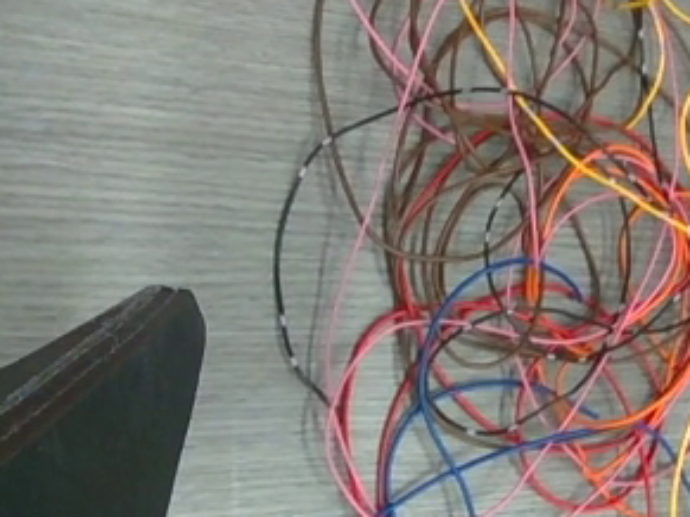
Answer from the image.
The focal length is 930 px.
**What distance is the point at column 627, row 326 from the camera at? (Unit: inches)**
12.5in

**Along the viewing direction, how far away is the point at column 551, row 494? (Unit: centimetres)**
32.2cm

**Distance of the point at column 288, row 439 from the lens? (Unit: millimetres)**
296mm

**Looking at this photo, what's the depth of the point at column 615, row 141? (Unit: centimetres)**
33.7cm

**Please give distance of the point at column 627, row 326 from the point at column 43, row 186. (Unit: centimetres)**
19.3cm

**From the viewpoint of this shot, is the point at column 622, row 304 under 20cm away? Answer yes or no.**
No

